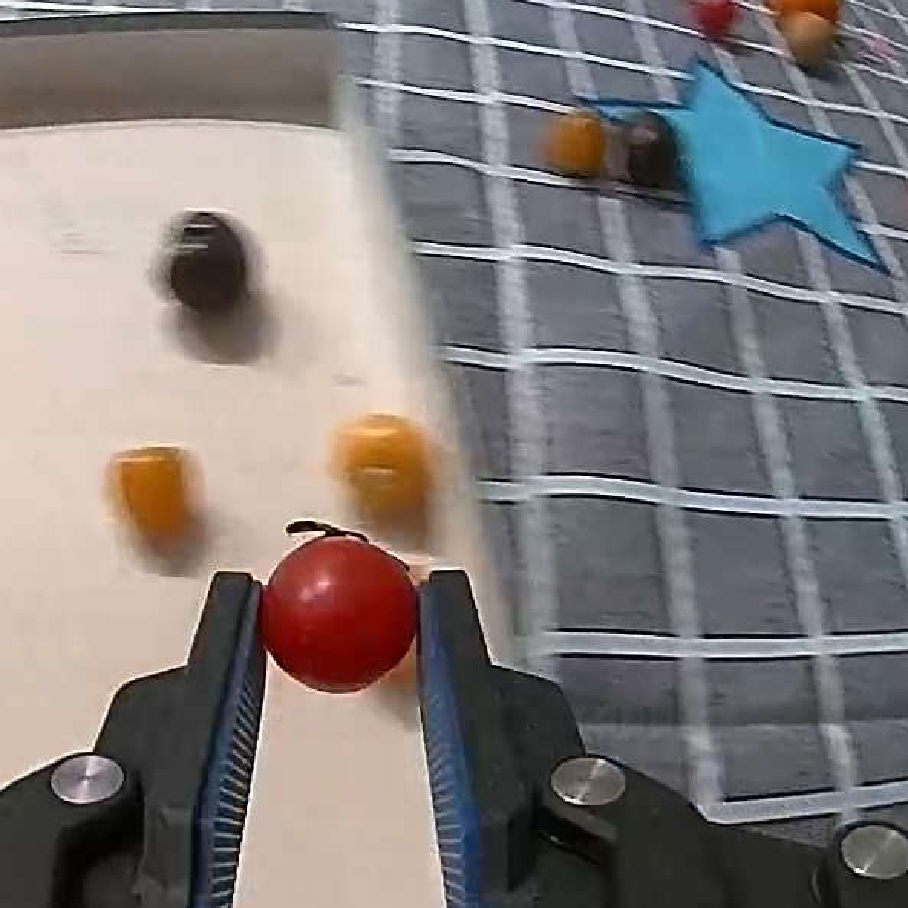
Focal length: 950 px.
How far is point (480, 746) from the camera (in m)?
0.09
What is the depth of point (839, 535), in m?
0.24
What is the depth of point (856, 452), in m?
0.26
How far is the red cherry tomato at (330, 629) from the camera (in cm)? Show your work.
True size ≈ 2.0 cm
Endpoints: (296, 682), (383, 550)
Size in pixels = √((383 − 296)² + (682 − 550)²) = 158 px
Depth = focal length × true size ÷ size in pixels = 950 × 2.0 ÷ 158 = 12.0 cm
